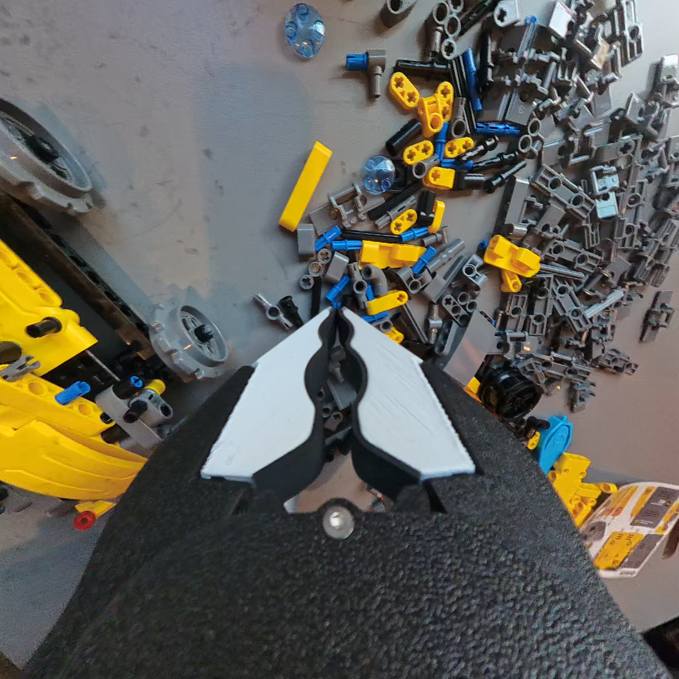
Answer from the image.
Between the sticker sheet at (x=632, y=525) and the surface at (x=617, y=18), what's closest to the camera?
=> the surface at (x=617, y=18)
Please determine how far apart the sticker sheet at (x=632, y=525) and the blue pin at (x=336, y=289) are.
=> 40.1 centimeters
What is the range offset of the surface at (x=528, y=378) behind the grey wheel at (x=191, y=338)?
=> 6.0 centimeters
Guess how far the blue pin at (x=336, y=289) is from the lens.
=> 15.1 centimeters
